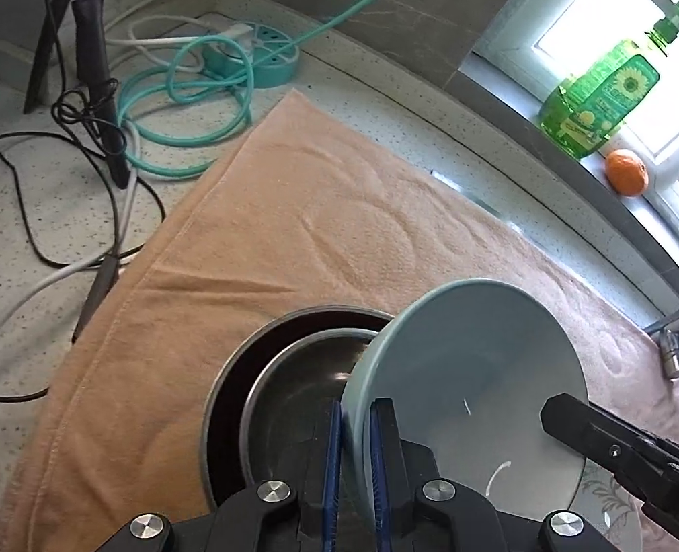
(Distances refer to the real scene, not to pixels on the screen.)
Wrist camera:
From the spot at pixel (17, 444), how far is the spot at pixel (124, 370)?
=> 3.8 inches
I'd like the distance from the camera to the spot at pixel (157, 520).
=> 2.5 inches
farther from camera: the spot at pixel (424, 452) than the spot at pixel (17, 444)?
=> No
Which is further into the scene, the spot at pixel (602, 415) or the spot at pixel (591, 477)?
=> The spot at pixel (591, 477)
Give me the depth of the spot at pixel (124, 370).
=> 8.3 inches
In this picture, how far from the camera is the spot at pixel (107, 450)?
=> 7.3 inches
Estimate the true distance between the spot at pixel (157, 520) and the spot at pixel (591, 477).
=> 12.6 inches
